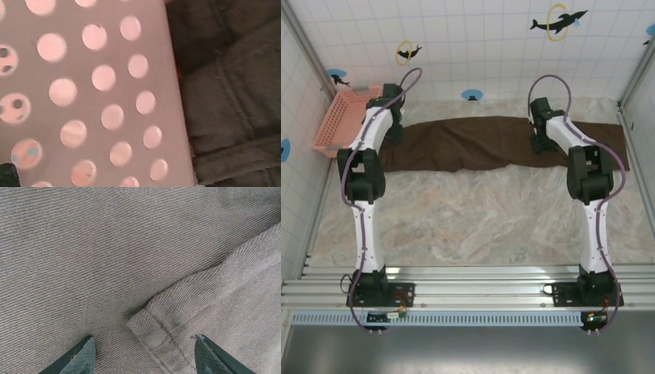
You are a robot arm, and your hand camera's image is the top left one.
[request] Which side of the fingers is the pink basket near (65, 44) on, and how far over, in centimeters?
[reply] 4 left
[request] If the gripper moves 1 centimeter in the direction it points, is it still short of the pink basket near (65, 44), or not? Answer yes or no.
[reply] Yes.
